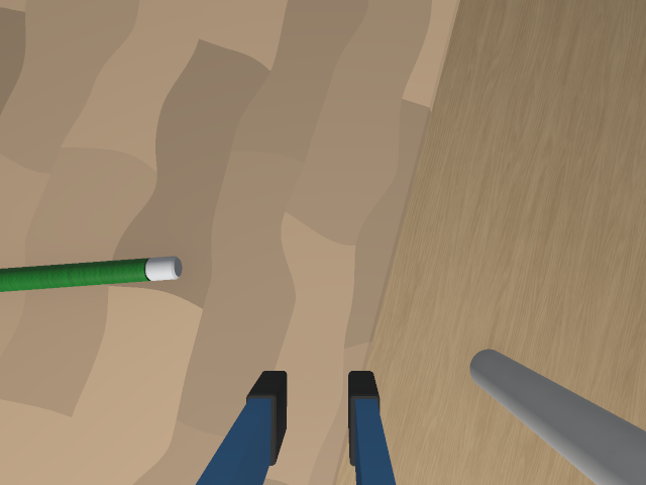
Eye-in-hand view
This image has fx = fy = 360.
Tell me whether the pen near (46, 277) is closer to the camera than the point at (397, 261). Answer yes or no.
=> Yes
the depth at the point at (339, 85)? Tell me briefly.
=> Maybe 0.179m.
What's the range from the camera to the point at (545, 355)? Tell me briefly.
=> About 0.822m.
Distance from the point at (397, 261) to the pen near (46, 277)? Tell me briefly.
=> 0.740m or so.
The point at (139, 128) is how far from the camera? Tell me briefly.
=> The point at (139, 128) sits about 0.180m away.
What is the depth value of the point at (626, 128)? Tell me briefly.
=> About 0.845m from the camera.
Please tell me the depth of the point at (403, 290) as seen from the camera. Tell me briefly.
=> 0.839m.
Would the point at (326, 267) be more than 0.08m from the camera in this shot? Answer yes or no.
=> Yes
